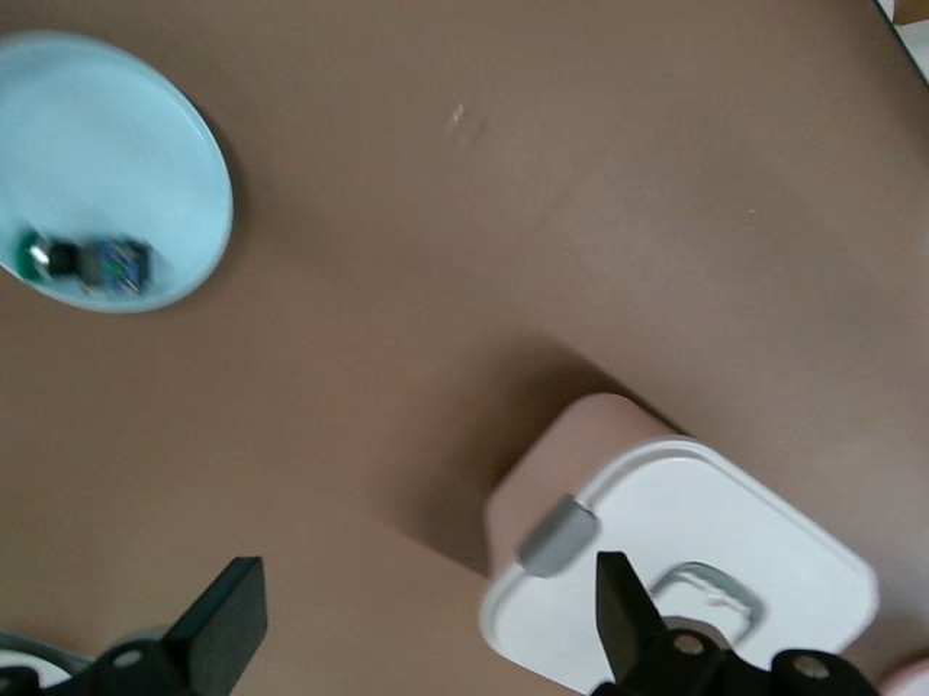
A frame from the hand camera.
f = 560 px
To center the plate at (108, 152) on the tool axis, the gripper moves 252 mm left and 187 mm up.
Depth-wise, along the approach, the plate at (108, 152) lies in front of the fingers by 257 mm.
